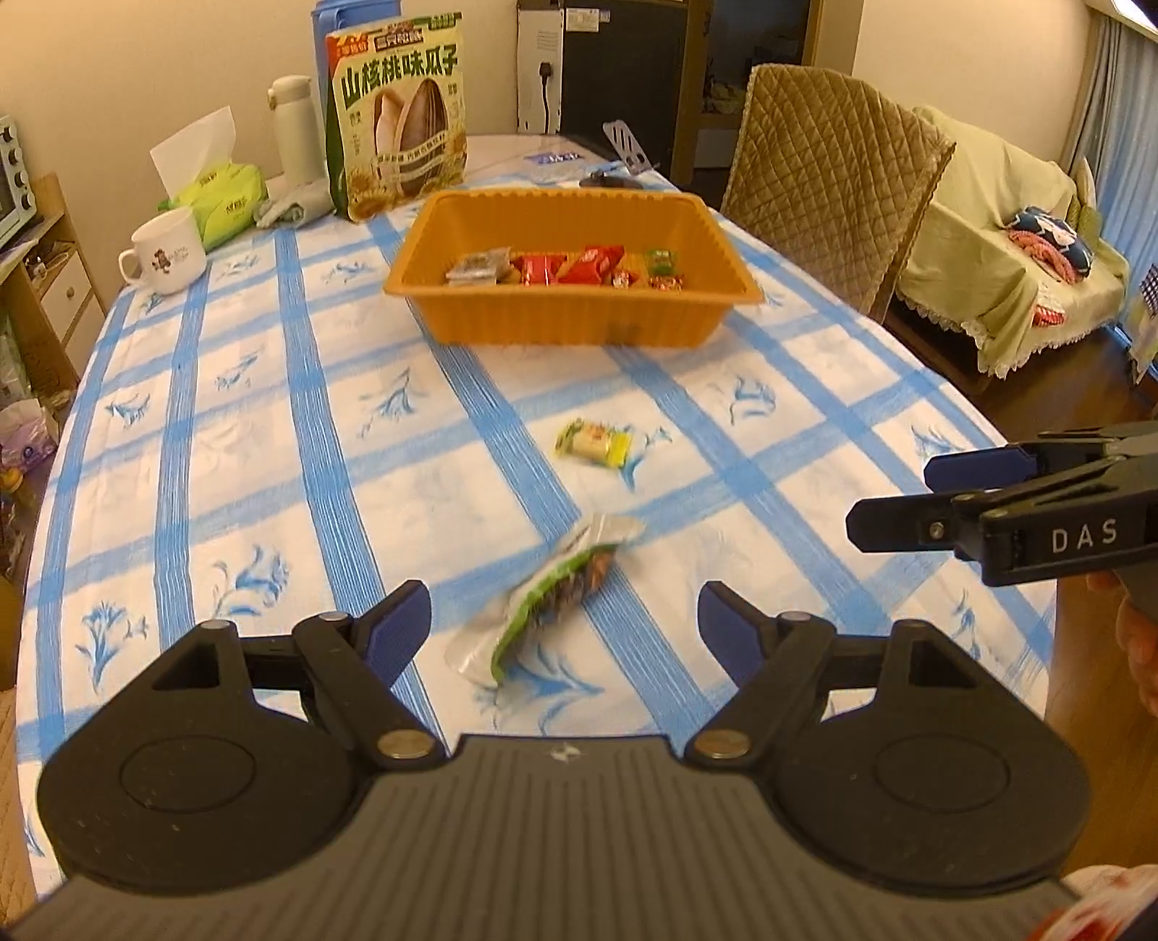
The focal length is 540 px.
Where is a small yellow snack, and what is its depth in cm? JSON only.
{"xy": [605, 446], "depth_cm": 32.8}
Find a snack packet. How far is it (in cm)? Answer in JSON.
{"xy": [577, 567], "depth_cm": 25.4}
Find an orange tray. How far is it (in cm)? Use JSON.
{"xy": [456, 224], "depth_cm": 48.9}
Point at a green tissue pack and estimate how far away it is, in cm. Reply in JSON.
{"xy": [223, 197], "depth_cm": 54.1}
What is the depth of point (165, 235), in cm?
43.6
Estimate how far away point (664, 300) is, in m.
0.36
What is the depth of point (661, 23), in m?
0.87
